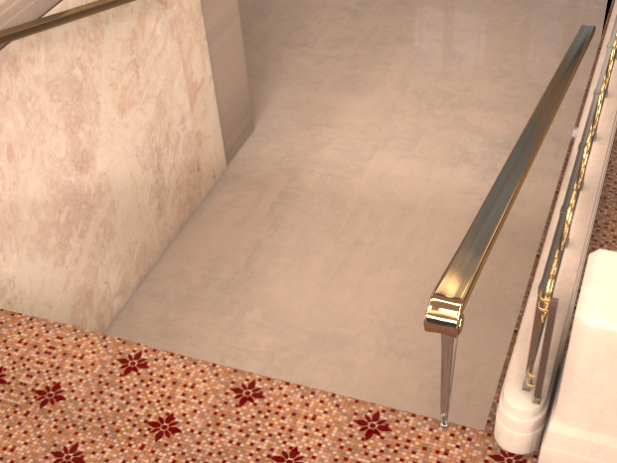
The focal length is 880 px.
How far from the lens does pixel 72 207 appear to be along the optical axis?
7.48m

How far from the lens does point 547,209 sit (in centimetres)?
929

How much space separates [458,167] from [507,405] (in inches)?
270

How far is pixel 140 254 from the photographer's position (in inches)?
343

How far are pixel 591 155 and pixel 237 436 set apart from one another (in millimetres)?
2316

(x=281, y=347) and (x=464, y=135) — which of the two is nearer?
(x=281, y=347)

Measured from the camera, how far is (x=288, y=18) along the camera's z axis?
13.1 metres

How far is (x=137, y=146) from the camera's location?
8311 millimetres

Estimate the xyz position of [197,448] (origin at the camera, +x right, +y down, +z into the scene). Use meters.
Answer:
(-0.46, 0.89, 3.53)

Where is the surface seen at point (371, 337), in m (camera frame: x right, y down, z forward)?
(0.58, 0.98, 8.02)

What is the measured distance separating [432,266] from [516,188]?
486cm

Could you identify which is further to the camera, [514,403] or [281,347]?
[281,347]

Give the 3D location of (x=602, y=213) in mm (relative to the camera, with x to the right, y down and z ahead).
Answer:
(1520, -94, 4520)

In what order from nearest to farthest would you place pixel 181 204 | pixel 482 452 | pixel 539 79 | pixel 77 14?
pixel 482 452 < pixel 77 14 < pixel 181 204 < pixel 539 79

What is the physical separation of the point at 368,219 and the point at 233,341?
2.17 metres

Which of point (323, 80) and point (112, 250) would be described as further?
point (323, 80)

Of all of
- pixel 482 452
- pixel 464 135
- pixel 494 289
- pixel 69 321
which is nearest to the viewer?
pixel 482 452

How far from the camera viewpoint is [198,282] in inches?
345

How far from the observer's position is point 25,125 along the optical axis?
6.73 m

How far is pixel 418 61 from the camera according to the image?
11.9m

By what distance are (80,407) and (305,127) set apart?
7411 millimetres

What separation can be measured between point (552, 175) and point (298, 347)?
12.2 feet

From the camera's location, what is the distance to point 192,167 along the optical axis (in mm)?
9434
